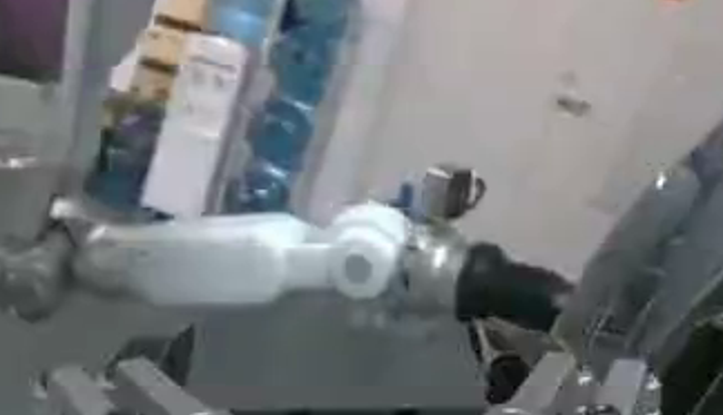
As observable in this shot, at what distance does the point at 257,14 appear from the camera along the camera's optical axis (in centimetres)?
367.0

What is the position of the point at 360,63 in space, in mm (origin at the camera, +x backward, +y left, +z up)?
(-3981, 15, 779)

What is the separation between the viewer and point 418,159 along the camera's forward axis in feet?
12.73

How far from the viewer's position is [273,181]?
11.894 feet

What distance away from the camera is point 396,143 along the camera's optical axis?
12.843ft

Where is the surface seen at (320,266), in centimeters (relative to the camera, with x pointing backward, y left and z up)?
(-63.7, 3.7, -5.0)

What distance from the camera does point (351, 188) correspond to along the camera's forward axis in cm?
394.4

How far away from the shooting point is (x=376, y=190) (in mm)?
3915

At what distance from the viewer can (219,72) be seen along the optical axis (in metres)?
3.57

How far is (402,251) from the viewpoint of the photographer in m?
0.61

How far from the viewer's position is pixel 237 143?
11.979ft
